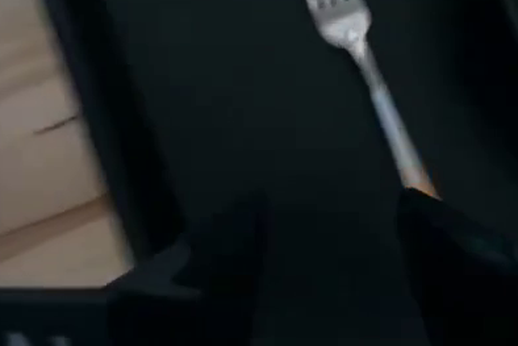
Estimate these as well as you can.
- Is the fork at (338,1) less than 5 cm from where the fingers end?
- No.
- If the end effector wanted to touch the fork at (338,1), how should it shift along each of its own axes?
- Right by 0.7 cm; up by 4.8 cm; forward by 9.8 cm.
